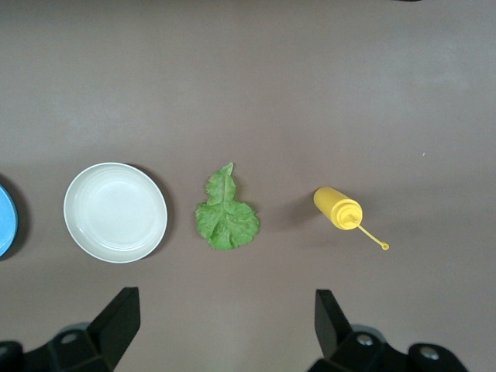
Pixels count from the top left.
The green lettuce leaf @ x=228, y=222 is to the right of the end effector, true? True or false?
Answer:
false
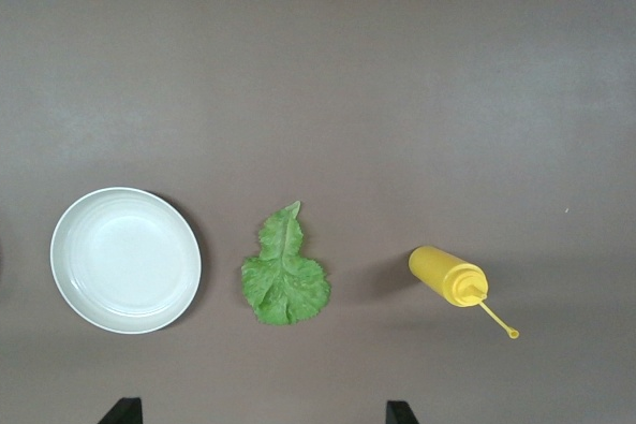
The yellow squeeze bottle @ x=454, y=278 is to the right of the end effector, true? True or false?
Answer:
true
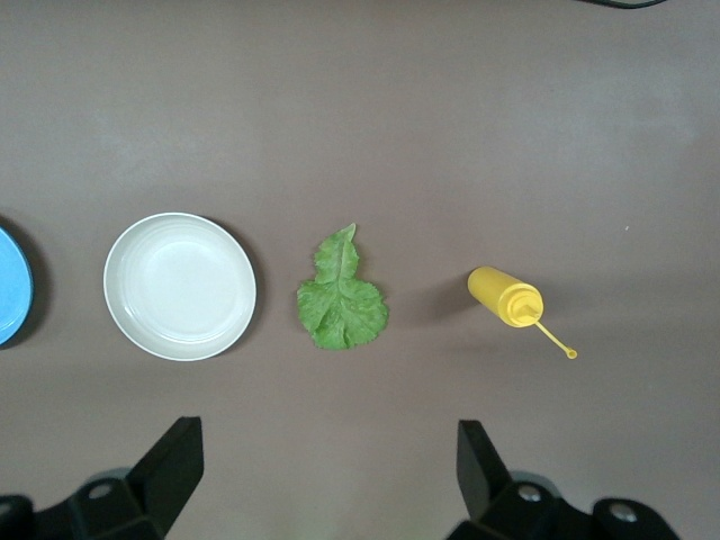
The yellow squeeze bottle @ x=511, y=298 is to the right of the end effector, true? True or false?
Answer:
true
